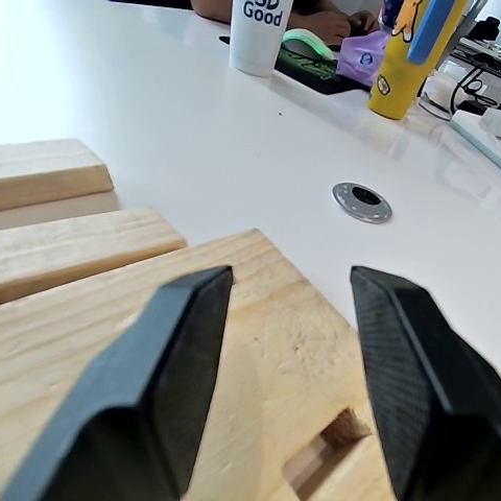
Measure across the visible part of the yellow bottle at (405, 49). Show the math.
True size ≈ 7.5 cm
Edges: (388, 42), (435, 62)
Apparent size = √((435 - 388)² + (62 - 42)²) = 51 px
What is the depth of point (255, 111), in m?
0.372
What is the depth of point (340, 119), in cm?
44.6
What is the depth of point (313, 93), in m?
0.499
